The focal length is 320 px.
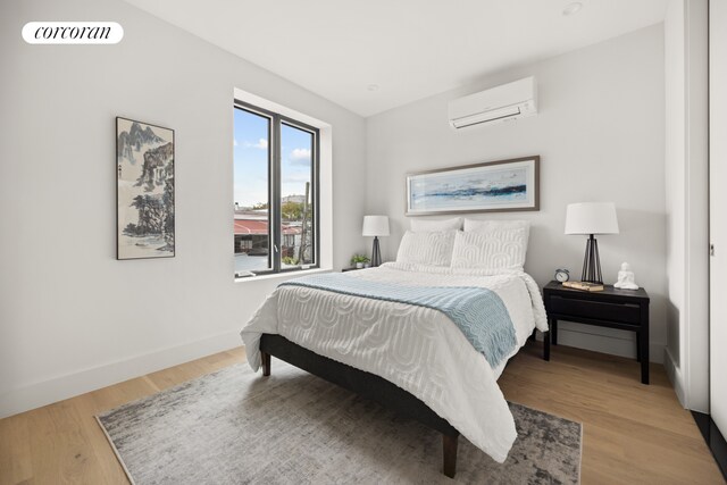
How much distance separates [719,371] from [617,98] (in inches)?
86.2

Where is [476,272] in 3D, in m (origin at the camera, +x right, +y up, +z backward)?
(0.97, -0.25, -2.74)

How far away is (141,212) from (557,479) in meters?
2.94

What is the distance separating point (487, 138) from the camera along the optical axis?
3406 mm

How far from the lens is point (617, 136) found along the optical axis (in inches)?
107

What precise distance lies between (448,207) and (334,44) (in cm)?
200

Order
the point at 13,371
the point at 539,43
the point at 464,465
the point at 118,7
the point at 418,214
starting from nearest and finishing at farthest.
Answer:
the point at 464,465 < the point at 13,371 < the point at 118,7 < the point at 539,43 < the point at 418,214

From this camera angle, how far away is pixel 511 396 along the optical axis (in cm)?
205

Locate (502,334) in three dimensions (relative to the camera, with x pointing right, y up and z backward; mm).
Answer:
(779, -515, -1786)

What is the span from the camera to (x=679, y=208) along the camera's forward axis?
2016 millimetres

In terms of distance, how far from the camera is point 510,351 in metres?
1.86

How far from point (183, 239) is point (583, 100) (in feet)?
12.1

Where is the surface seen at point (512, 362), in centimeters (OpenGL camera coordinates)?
(121, -98, -259)

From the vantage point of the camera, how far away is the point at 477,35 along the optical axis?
8.73ft

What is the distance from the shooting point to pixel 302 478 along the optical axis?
138 centimetres

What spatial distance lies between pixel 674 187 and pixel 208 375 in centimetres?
357

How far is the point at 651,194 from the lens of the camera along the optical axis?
257 centimetres

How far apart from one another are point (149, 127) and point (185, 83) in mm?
528

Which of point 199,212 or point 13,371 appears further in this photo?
point 199,212

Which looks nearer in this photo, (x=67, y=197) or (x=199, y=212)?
(x=67, y=197)

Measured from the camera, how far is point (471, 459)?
4.83 ft

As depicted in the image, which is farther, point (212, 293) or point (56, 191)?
point (212, 293)

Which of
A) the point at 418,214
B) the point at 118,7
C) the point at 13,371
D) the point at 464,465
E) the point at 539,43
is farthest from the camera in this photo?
the point at 418,214
